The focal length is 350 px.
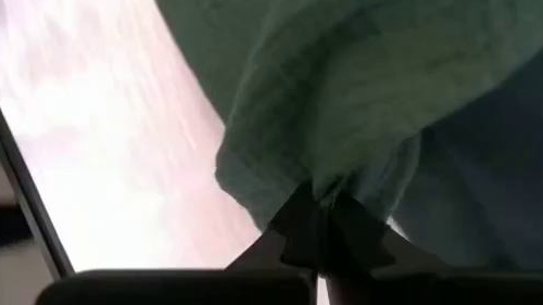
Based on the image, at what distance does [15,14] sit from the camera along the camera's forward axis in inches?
9.91

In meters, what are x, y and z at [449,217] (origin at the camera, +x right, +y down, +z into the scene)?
(0.094, 0.034, 0.185)

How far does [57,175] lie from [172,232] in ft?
0.309

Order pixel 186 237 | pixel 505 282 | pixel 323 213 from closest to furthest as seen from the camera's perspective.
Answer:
pixel 505 282 → pixel 323 213 → pixel 186 237

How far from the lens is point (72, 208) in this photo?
0.828 feet

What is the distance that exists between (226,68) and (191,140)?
0.053m

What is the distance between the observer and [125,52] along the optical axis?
240 millimetres

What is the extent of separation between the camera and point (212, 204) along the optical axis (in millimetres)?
236

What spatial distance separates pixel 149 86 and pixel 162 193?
0.073 metres

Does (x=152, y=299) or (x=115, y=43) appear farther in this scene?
(x=115, y=43)

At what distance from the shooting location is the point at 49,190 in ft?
0.835

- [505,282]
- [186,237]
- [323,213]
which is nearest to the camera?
[505,282]

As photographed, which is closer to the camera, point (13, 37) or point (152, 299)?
point (152, 299)

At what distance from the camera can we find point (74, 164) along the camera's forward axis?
25.0 centimetres

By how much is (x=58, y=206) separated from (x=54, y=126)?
0.057 metres

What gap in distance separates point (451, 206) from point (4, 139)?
0.301 meters

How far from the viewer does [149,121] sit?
0.787 ft

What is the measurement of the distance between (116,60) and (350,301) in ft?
0.752

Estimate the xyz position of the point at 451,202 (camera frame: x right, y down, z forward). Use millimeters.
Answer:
(95, 26, 184)

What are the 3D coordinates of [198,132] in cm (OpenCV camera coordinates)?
(-4.9, -1.3, 23.5)

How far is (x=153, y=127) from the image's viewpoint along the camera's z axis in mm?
240

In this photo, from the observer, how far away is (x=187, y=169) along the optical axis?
23.8 centimetres

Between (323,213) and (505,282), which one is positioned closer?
(505,282)
